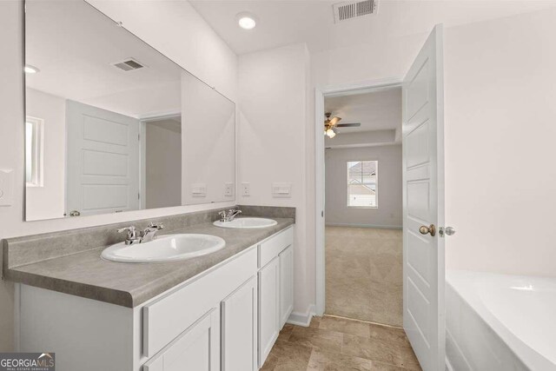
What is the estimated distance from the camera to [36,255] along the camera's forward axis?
2.87ft

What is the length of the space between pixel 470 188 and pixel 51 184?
8.25 feet

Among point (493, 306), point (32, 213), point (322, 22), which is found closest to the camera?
point (32, 213)

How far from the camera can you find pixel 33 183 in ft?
2.96

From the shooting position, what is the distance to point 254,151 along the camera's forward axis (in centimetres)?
223

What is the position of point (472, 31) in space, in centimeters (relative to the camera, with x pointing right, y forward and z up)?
(147, 183, 116)

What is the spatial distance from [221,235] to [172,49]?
47.9 inches

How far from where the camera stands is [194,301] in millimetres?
879

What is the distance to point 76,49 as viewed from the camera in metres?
1.06

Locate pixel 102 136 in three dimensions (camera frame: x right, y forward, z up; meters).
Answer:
(-0.83, 1.15, 0.23)

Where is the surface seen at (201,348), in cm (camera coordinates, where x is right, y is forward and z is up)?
(-29, 92, -62)

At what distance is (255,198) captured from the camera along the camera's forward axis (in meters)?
2.22

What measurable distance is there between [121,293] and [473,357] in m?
1.64

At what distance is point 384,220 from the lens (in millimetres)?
6621

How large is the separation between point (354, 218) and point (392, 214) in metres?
0.98

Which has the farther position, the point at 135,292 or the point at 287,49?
the point at 287,49

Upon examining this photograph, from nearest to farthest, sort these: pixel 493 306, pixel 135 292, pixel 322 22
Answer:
pixel 135 292 → pixel 493 306 → pixel 322 22

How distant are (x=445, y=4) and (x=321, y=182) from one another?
1.54 metres

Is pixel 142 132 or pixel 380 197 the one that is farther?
pixel 380 197

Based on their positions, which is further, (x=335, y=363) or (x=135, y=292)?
(x=335, y=363)

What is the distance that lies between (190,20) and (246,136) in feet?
3.14

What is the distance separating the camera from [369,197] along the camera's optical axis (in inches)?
271

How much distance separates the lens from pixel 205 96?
1872mm
